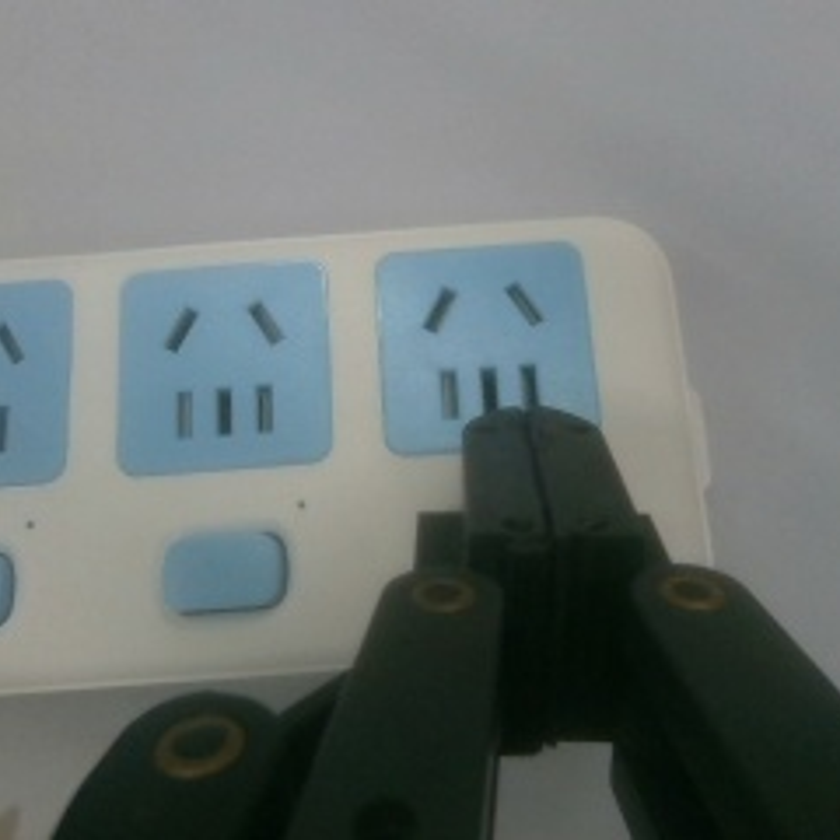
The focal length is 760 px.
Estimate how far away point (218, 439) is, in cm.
11.8
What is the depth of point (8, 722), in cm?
13.8
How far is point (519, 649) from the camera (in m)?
0.079
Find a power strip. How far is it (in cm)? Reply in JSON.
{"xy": [85, 463], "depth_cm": 11.7}
